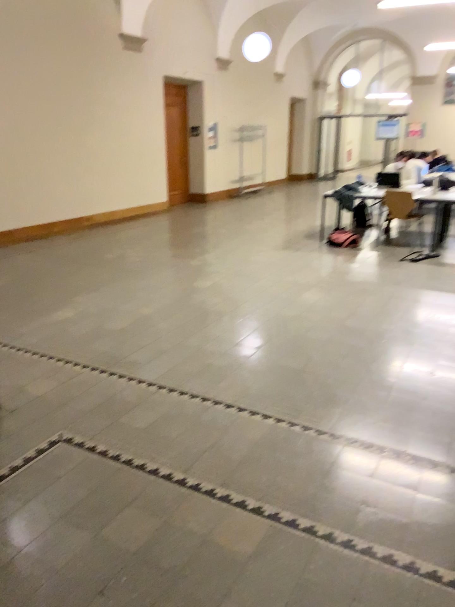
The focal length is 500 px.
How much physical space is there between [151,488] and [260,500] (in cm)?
51

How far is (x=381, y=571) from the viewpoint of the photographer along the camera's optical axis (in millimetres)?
1895

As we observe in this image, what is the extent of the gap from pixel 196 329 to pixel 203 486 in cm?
203

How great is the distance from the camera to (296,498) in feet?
7.48

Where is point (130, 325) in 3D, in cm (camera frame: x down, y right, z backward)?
(24, -84, -438)

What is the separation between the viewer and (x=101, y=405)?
3.07 meters

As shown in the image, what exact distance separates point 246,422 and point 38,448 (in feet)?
3.73

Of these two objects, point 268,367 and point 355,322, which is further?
point 355,322

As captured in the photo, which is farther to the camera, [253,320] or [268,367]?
[253,320]

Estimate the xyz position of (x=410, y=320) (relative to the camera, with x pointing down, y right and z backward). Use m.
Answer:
(0.21, 1.65, -4.52)

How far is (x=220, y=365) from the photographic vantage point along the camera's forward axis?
11.9ft

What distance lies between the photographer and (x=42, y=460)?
8.34 feet

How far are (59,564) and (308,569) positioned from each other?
0.95 m

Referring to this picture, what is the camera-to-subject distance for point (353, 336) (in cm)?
416

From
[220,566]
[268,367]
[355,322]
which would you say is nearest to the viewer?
[220,566]

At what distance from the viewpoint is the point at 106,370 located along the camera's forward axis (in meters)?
3.54

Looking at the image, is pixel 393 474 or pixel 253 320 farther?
pixel 253 320

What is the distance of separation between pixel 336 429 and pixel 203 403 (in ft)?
2.66

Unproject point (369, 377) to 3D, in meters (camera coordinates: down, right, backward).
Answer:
(0.55, 0.99, -3.46)

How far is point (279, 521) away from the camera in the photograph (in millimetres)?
2139

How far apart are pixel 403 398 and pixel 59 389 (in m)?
2.21

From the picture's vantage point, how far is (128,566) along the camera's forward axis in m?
1.91

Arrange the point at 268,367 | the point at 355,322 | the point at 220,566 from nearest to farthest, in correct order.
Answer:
1. the point at 220,566
2. the point at 268,367
3. the point at 355,322
